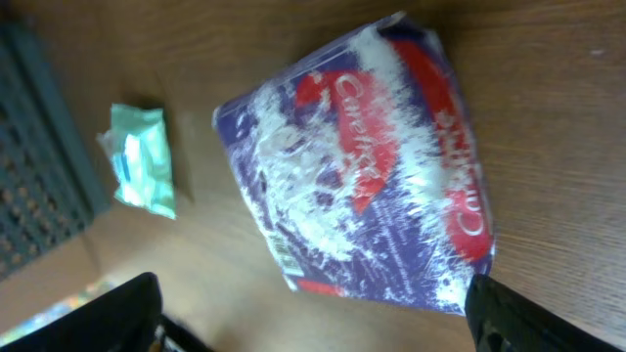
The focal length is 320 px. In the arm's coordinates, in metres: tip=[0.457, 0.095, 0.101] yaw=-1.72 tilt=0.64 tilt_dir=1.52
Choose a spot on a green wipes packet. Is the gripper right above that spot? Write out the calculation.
Green wipes packet: at (133, 143)
Spot straight below the gripper: (430, 163)
Gap right in the image: about -0.279 m
Gap up in the image: about -0.045 m, ignoring height (the point only appears above the landing spot because of the viewpoint)
Image right, in the arm's axes = (cos(yaw), sin(yaw)) = (cos(-1.72), sin(-1.72)) = (-0.149, -0.989)
Image up, in the arm's axes = (-sin(yaw), cos(yaw)) = (0.989, -0.149)
Move = gap right * image right + gap up * image up = -0.279 * (-0.149, -0.989) + (-0.045) * (0.989, -0.149) = (-0.003, 0.283) m
Goal = tip + move = (0.457, 0.095) + (-0.003, 0.283) = (0.454, 0.378) m
Distance to move = sqrt((-0.003)^2 + 0.283^2) = 0.283 m
Lined up (within 0.02 m)? 0.283 >= 0.02, so no
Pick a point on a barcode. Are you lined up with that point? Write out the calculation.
Barcode: at (277, 243)
Spot straight below the gripper: (430, 163)
Gap right in the image: about -0.062 m
Gap up in the image: about -0.047 m
Image right, in the arm's axes = (cos(yaw), sin(yaw)) = (cos(-1.72), sin(-1.72)) = (-0.149, -0.989)
Image up, in the arm's axes = (-sin(yaw), cos(yaw)) = (0.989, -0.149)
Move = gap right * image right + gap up * image up = -0.062 * (-0.149, -0.989) + (-0.047) * (0.989, -0.149) = (-0.037, 0.068) m
Goal = tip + move = (0.457, 0.095) + (-0.037, 0.068) = (0.420, 0.163) m
Distance to move = sqrt((-0.037)^2 + 0.068^2) = 0.077 m
Lined up (within 0.02 m)? 0.077 >= 0.02, so no
